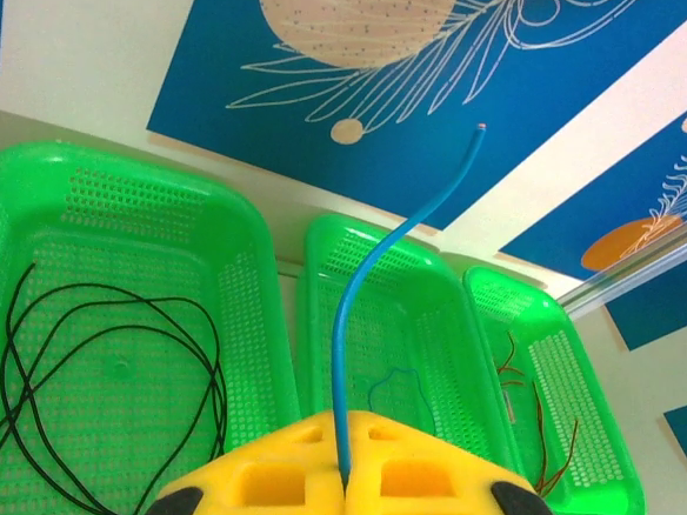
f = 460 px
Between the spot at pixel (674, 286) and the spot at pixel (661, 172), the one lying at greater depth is the spot at pixel (674, 286).
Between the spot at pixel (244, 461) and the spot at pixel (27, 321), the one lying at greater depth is the spot at pixel (27, 321).
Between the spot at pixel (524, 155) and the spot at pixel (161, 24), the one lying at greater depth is the spot at pixel (524, 155).
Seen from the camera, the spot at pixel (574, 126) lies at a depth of 54.9 cm.
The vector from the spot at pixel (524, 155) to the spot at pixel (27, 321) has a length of 56.9 cm.
